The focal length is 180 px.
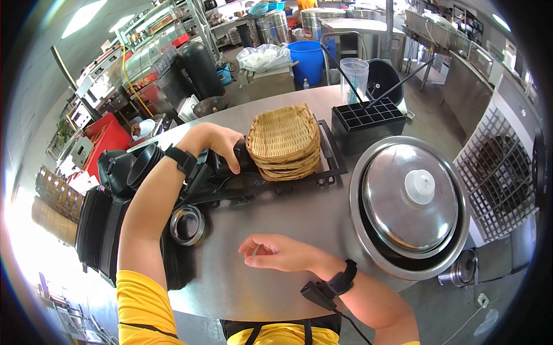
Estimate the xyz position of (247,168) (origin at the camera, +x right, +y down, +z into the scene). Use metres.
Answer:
(-0.065, 0.002, 0.400)

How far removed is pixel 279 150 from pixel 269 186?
98 millimetres

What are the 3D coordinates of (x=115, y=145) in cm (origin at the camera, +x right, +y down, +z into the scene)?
(-159.1, -21.9, 120.8)

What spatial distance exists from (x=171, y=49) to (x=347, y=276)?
2.413 m

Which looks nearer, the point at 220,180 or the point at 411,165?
the point at 411,165

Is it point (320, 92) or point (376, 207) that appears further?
point (320, 92)

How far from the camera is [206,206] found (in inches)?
16.85

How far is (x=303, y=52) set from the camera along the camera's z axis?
1640 millimetres

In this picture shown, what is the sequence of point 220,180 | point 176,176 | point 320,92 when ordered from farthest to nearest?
point 320,92 → point 220,180 → point 176,176

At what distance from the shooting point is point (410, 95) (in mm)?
1614

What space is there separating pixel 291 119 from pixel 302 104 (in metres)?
0.045

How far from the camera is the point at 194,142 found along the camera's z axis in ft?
0.945

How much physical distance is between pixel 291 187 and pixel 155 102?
2025 mm

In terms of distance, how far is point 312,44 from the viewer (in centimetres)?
162.6

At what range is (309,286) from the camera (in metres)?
0.254

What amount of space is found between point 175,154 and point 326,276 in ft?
1.061

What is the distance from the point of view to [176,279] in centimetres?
31.6

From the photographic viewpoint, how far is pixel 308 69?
5.930ft

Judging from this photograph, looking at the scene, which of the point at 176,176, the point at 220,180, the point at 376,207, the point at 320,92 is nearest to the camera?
the point at 376,207

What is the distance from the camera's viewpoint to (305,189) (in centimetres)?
42.4

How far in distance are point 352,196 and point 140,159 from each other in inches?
21.97

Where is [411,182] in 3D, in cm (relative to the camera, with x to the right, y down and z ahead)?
(22.3, 2.4, 22.8)
